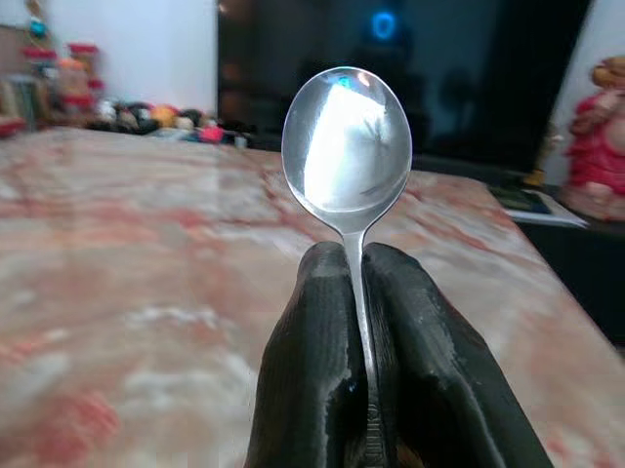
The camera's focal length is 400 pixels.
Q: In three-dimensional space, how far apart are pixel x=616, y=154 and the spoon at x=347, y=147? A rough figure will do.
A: 128 centimeters
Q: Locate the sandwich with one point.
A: can't see any sandwich
